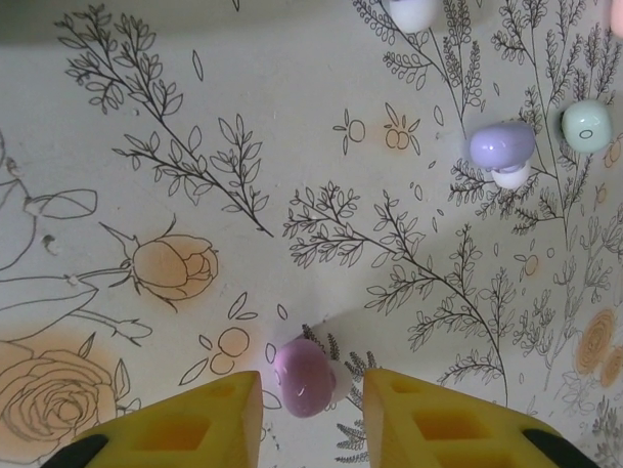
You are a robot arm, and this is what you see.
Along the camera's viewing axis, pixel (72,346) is 8 centimetres out.
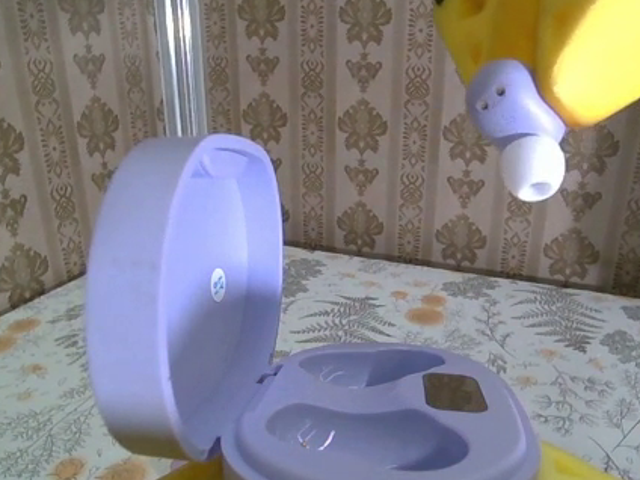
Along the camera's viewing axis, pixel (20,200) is 65 centimetres out.
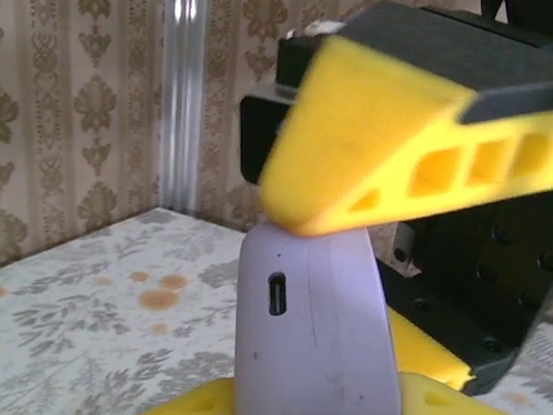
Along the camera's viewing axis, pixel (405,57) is 9 centimetres out.
